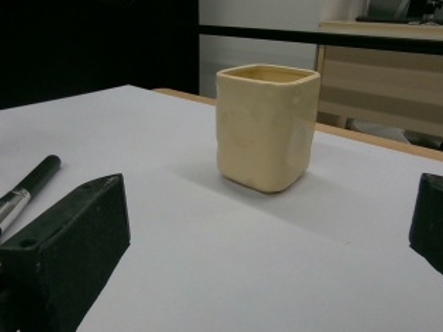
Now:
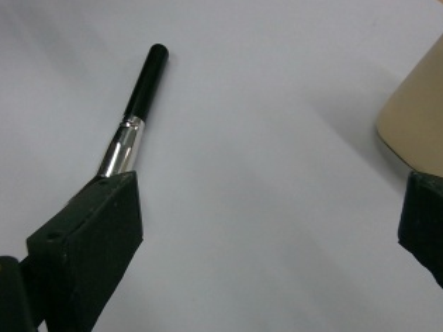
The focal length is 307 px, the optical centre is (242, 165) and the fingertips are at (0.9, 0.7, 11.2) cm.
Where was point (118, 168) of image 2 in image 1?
out of view
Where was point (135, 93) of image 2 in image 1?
[28, 177]
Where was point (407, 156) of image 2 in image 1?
[250, 184]
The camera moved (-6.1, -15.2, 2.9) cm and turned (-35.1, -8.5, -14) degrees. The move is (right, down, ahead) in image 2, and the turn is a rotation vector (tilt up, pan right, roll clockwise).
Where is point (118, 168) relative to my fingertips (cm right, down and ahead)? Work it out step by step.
Same point in image 1: out of view, so can't triangulate
Depth by eye ~ 19.7 cm
Right of the camera = (x - centre x) * depth / focal length = (118 - 242) * 19.7 / 307 = -8.0 cm
Down from the camera = (y - centre y) * depth / focal length = (168 - 165) * 19.7 / 307 = 0.2 cm
Offset = (right, down, depth) - fingertips = (-8.0, 0.2, 19.7) - (0.9, 0.7, 11.2) = (-8.9, -0.5, 8.5) cm
Between the fingers? no
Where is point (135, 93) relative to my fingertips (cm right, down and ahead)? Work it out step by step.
Same point in image 1: (28, 177)
Lens distortion: small
Without the rotation = (28, 177) rotated by (35.1, 8.5, 14) degrees = (78, -82)
Shift in y = -82 - 93 = -175 px
Pixels from centre = -82 - 165 = -247 px
Depth = (focal length * move down - pixels from centre * move ahead) / shift = (307 * (-15.2) - (-247) * 2.9) / (-175) = (-4666.4 - (-716.3)) / (-175) = -3950.1 / (-175) = 22.6 cm
Right of the camera = (x - centre x) * depth / focal length = (135 - 242) * 22.6 / 307 = -7.9 cm
Down from the camera = (y - centre y) * depth / focal length = (93 - 165) * 22.6 / 307 = -5.3 cm
Offset = (right, down, depth) - fingertips = (-7.9, -5.3, 22.6) - (0.9, 0.7, 11.2) = (-8.8, -6.0, 11.4) cm
Between the fingers? no
